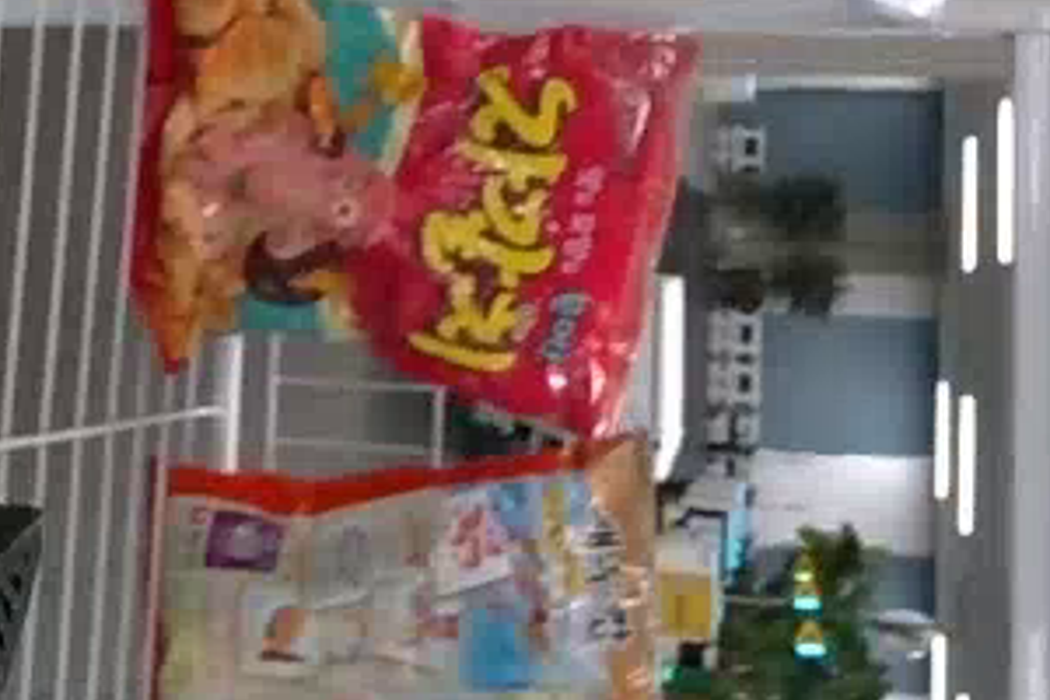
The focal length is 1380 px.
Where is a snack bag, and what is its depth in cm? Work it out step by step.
Pixel: (407, 649)
Edges: (159, 686), (651, 654)
Apparent size = √((651 − 159)² + (686 − 654)²) = 493 px
True size ≈ 19.2 cm
Distance from the camera = focal length × true size ÷ apparent size = 1380 × 19.2 ÷ 493 = 53.7 cm
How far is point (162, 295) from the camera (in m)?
0.53
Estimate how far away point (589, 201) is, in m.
0.55
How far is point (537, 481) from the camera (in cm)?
55.4
